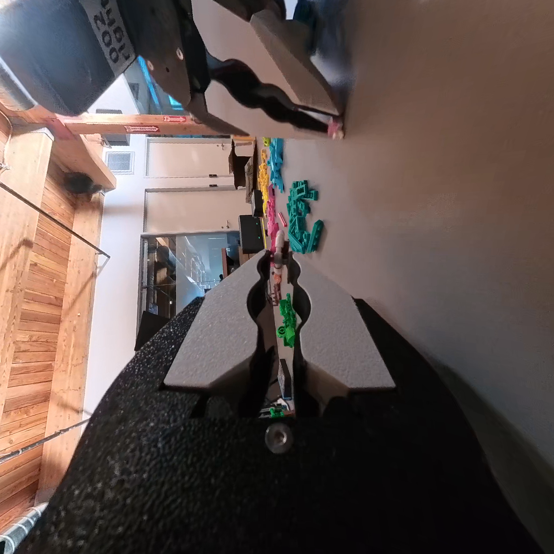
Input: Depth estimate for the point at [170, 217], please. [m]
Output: Roughly 4.352 m.
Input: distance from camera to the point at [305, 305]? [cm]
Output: The camera is 9.5 cm from the point at [305, 305].
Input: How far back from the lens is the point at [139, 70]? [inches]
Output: Roughly 181.6 in from the viewpoint.
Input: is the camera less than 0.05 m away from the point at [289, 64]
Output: no
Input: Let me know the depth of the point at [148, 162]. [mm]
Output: About 4598 mm.
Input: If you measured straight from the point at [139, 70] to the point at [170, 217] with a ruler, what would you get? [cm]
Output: About 309.4 cm.
